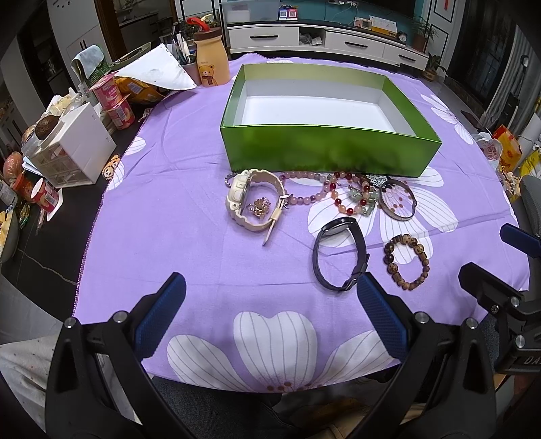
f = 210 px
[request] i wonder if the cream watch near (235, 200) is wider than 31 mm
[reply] yes
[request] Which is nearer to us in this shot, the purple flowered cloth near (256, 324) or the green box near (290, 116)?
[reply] the purple flowered cloth
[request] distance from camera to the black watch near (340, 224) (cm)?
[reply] 19.0 cm
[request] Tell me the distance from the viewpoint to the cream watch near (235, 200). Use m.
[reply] 0.201 m
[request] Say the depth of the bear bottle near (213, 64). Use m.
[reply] 0.351 m
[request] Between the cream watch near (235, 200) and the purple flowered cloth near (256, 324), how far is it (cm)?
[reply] 12.1 cm
